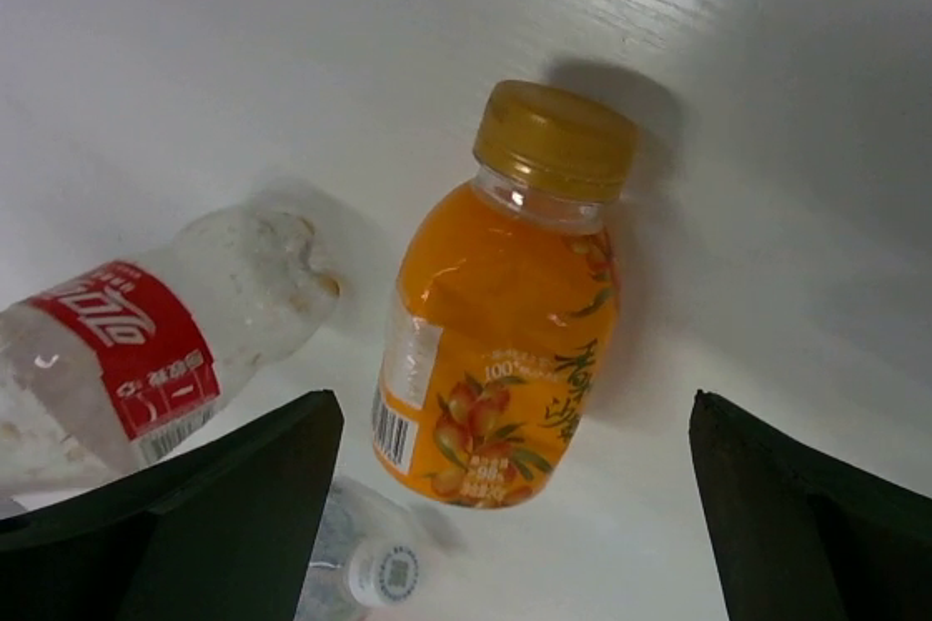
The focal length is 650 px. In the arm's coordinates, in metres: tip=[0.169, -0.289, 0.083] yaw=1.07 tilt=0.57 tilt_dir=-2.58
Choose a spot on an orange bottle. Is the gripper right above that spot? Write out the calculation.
Orange bottle: at (508, 328)
Going straight down, the gripper lands at: (569, 340)
Gap right in the image ≈ -0.014 m
Gap up in the image ≈ 0.004 m
Image right, in the arm's axes = (cos(yaw), sin(yaw)) = (cos(1.07), sin(1.07)) = (0.480, 0.877)
Image up, in the arm's axes = (-sin(yaw), cos(yaw)) = (-0.877, 0.480)
Move = gap right × image right + gap up × image up = -0.014 × (0.480, 0.877) + 0.004 × (-0.877, 0.480) = (-0.010, -0.010) m
Goal = tip + move = (0.169, -0.289) + (-0.010, -0.010) = (0.159, -0.299) m
Distance to move = √((-0.010)² + (-0.010)²) = 0.014 m
Lined up (within 0.02 m)? 0.014 < 0.02, so yes
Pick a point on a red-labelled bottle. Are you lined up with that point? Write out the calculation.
Red-labelled bottle: at (142, 353)
Going straight down, the gripper lands at: (569, 340)
Gap right in the image ≈ -0.115 m
Gap up in the image ≈ -0.014 m
Image right, in the arm's axes = (cos(yaw), sin(yaw)) = (cos(1.07), sin(1.07)) = (0.480, 0.877)
Image up, in the arm's axes = (-sin(yaw), cos(yaw)) = (-0.877, 0.480)
Move = gap right × image right + gap up × image up = -0.115 × (0.480, 0.877) + (-0.014) × (-0.877, 0.480) = (-0.043, -0.108) m
Goal = tip + move = (0.169, -0.289) + (-0.043, -0.108) = (0.126, -0.397) m
Distance to move = √((-0.043)² + (-0.108)²) = 0.116 m
Lined up (within 0.02 m)? 0.116 ≥ 0.02, so no
